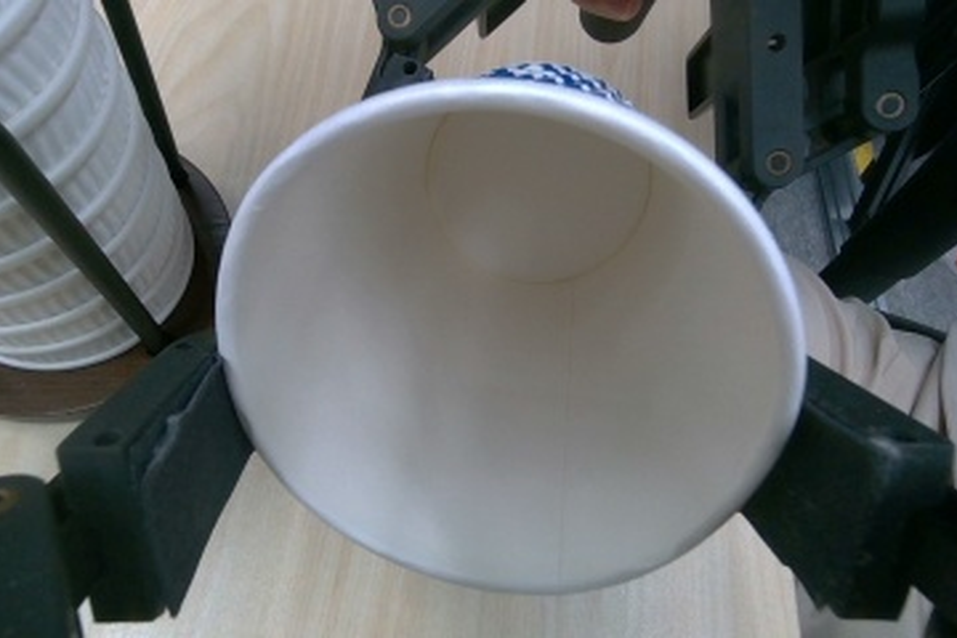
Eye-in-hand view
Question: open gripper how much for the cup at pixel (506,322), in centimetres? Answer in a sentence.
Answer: The cup at pixel (506,322) is roughly 7.4 centimetres across.

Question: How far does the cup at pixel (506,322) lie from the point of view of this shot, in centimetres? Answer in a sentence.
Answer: The distance from the camera to the cup at pixel (506,322) is 12.7 centimetres.

